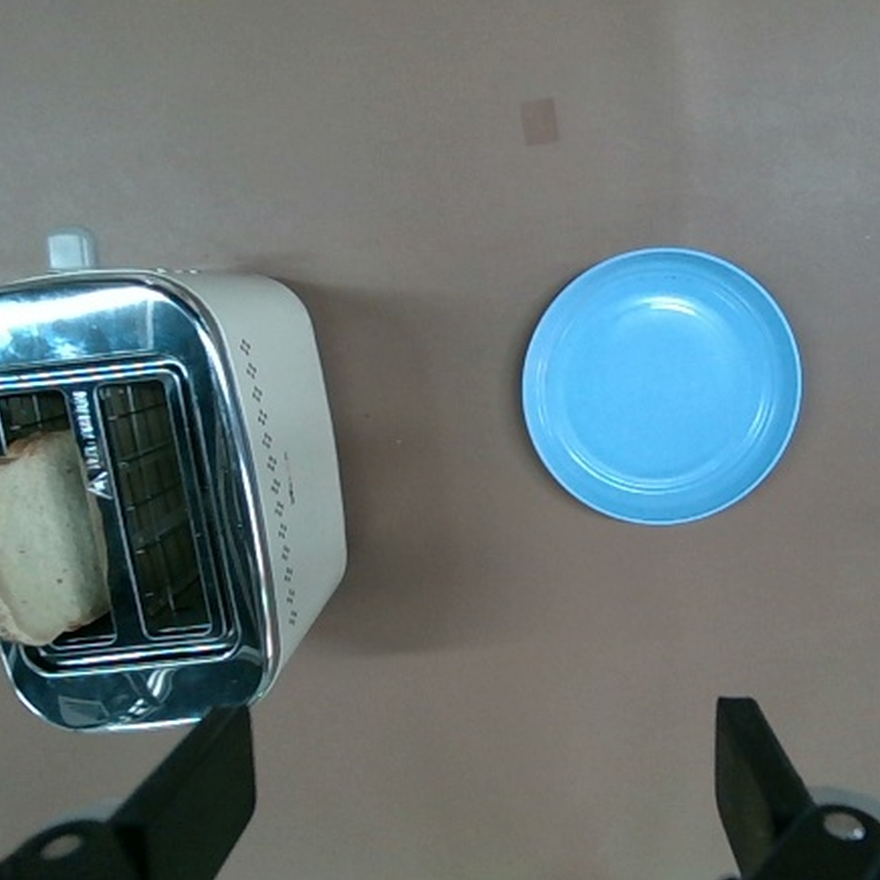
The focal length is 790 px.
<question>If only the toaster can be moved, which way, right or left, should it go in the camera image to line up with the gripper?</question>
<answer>Right.</answer>
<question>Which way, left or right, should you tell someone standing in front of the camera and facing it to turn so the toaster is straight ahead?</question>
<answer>Right.</answer>
